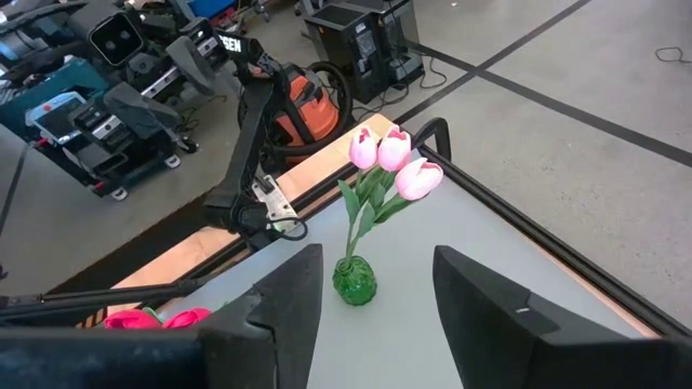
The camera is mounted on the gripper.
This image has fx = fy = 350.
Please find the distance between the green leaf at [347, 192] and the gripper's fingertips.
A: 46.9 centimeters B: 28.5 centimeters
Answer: B
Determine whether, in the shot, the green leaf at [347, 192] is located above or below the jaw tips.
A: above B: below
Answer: A
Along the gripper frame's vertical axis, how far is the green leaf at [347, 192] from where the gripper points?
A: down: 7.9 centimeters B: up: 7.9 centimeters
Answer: A
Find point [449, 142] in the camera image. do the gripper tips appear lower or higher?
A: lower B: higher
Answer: A
